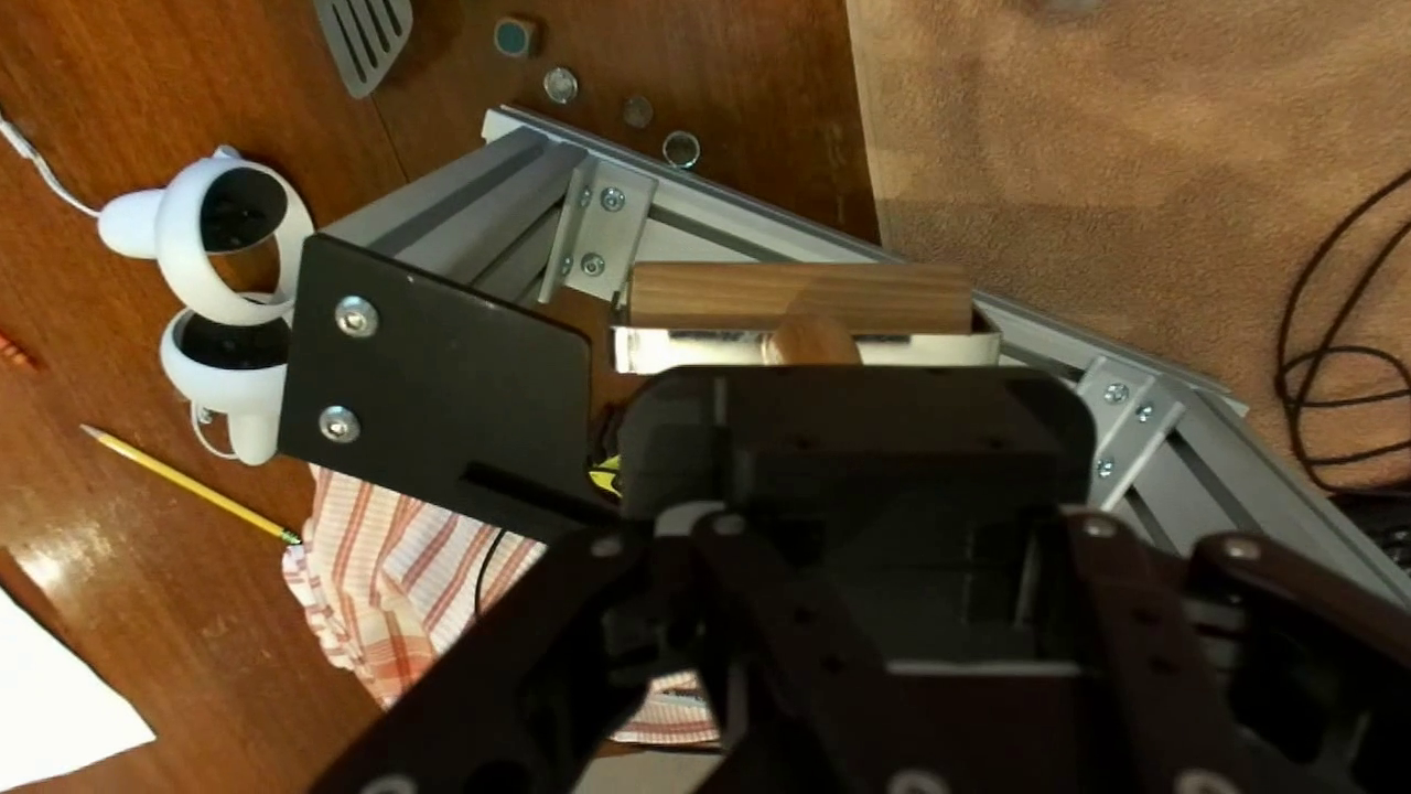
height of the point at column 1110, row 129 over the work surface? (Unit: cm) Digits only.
0.0
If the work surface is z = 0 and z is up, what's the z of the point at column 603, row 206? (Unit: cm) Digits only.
4.6
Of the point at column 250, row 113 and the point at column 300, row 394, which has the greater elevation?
point at column 300, row 394
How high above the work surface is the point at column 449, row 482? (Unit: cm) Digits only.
26.5
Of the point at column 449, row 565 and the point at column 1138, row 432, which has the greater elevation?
point at column 1138, row 432
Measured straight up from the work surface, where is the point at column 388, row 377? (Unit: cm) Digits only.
26.4
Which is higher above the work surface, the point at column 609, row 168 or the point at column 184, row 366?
point at column 184, row 366
